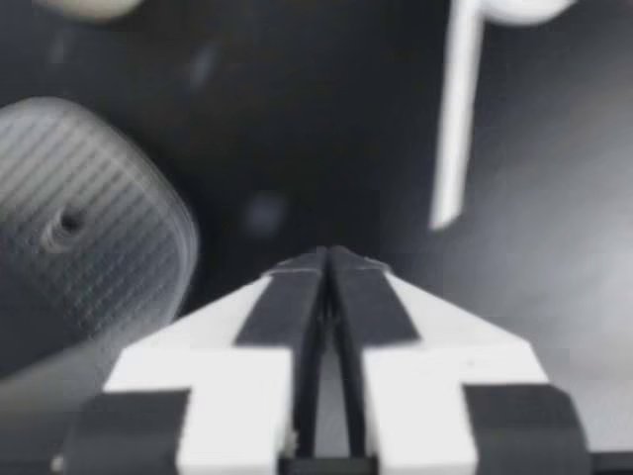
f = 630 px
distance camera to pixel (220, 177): 13.8 inches
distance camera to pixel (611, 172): 12.6 inches
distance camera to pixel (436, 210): 13.1 inches
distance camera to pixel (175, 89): 13.7 inches
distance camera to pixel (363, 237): 13.4 inches
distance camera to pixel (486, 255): 13.0 inches
